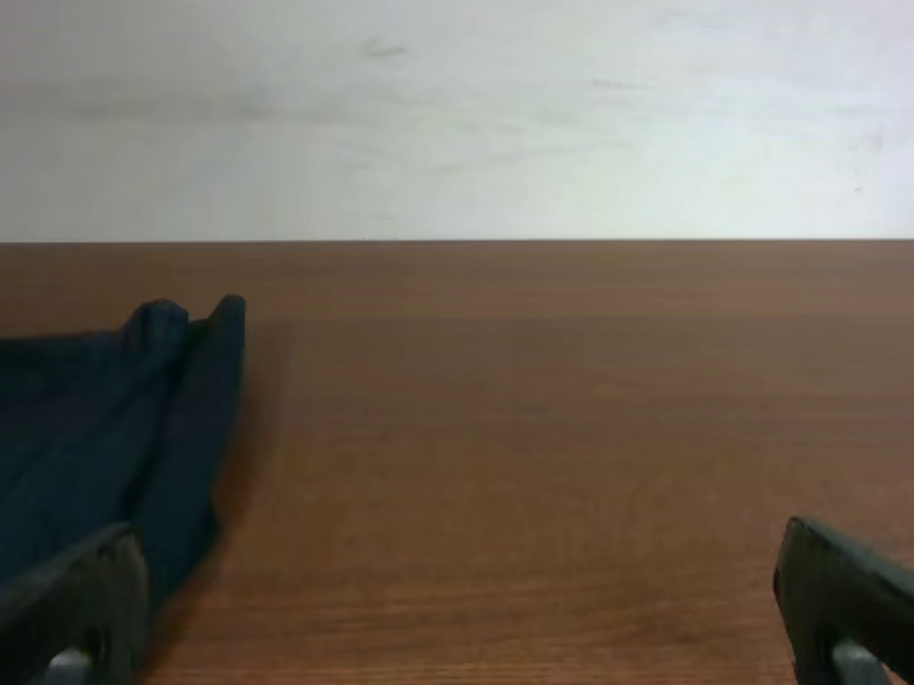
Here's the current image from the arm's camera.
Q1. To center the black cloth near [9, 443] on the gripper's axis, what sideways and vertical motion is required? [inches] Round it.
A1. 9 inches to the left and 5 inches down

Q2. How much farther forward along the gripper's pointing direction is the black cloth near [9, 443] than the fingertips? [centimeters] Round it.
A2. 19 centimeters

